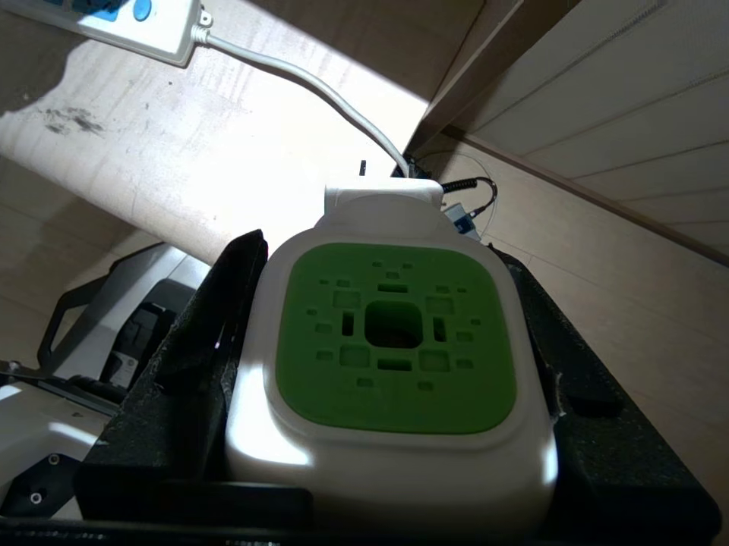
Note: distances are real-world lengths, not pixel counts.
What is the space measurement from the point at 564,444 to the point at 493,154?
3.809ft

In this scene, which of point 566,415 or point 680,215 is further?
point 680,215

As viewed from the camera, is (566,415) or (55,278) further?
(55,278)

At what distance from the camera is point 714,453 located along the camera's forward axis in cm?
123.3

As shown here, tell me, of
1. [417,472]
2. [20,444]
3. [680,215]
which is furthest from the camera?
[680,215]

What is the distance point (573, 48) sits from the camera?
631 millimetres

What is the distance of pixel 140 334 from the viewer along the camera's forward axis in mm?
881

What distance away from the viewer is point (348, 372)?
0.079 metres

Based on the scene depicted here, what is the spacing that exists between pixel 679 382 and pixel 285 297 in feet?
4.559

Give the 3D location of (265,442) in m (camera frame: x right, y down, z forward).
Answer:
(-0.015, 0.025, 0.073)

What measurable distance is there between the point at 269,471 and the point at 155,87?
1.331 feet

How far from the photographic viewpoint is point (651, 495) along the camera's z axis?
0.068 meters

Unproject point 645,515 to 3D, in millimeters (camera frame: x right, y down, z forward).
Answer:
(36, 31, 66)

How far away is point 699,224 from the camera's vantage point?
103.6 centimetres

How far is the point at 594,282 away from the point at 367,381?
4.104 feet

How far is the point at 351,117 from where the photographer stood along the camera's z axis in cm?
40.3

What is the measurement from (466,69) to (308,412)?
36.8 centimetres

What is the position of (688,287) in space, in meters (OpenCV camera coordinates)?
(0.757, 0.034, 1.212)

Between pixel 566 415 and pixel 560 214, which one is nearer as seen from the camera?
pixel 566 415

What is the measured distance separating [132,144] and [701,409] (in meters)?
1.360

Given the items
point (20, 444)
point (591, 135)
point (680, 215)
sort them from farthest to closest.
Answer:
point (680, 215)
point (591, 135)
point (20, 444)

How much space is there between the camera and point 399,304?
8.8 cm

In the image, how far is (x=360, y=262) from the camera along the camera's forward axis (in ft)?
0.307
